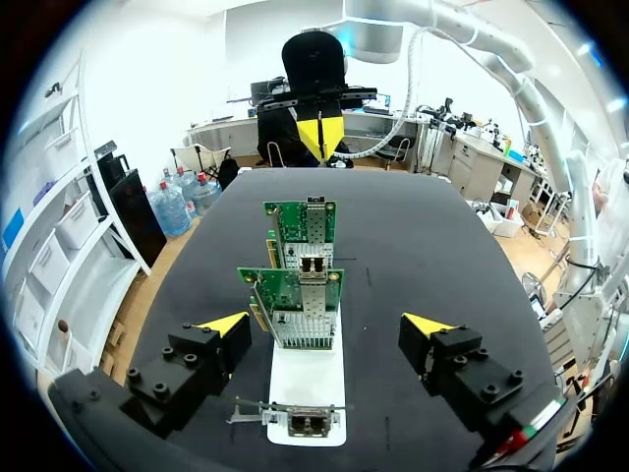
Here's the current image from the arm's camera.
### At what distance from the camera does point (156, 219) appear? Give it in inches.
51.3 in.

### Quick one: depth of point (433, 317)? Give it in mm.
248 mm.

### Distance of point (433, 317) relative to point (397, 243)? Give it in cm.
15.5 cm.

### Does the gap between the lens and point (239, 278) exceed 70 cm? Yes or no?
No.

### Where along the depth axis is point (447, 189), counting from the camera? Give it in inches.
21.4 in.

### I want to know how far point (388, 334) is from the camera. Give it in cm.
23.4 cm.

